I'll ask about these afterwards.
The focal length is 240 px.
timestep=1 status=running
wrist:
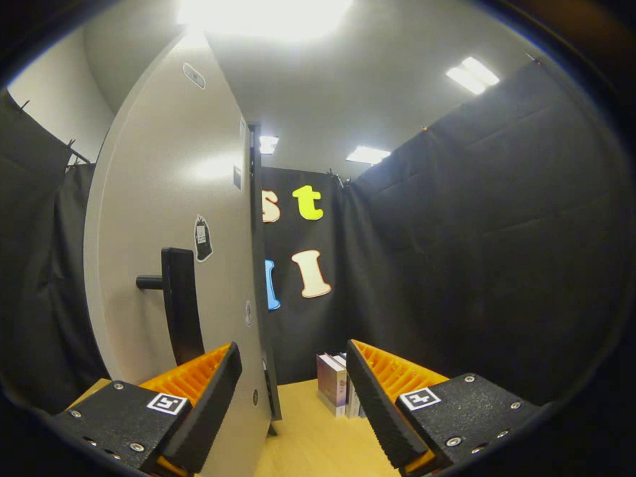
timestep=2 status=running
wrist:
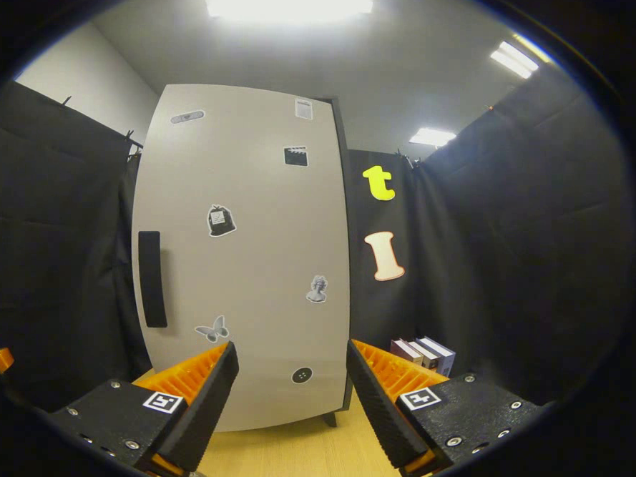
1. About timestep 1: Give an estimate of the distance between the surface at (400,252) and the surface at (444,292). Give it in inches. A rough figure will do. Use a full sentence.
The estimated distance from the surface at (444,292) to the surface at (400,252) is 12 inches.
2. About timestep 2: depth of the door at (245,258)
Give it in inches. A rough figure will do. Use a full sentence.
The door at (245,258) lies at roughly 12 inches from the camera.
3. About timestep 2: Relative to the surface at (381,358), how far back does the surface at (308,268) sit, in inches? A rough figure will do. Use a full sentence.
The surface at (308,268) is farther from the camera than the surface at (381,358) by 9 inches.
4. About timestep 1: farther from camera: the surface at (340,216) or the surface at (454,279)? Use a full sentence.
Ranking the surface at (340,216) and the surface at (454,279) by depth, the farther comes out as the surface at (340,216).
